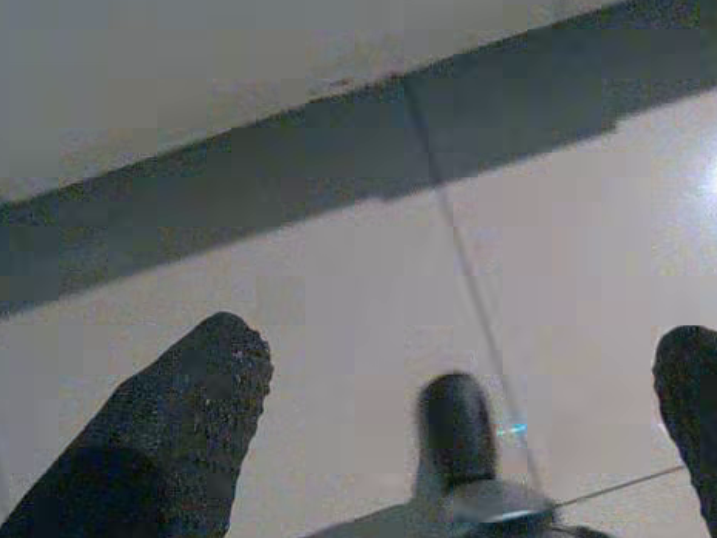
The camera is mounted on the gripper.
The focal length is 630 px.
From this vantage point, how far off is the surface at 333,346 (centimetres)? 66.5cm
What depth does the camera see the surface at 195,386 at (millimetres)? 79mm
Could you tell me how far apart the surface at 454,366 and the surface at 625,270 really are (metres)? 0.206m
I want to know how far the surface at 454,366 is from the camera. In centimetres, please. 64.6cm
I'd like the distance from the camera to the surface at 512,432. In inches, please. 24.8in
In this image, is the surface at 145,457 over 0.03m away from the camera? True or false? True
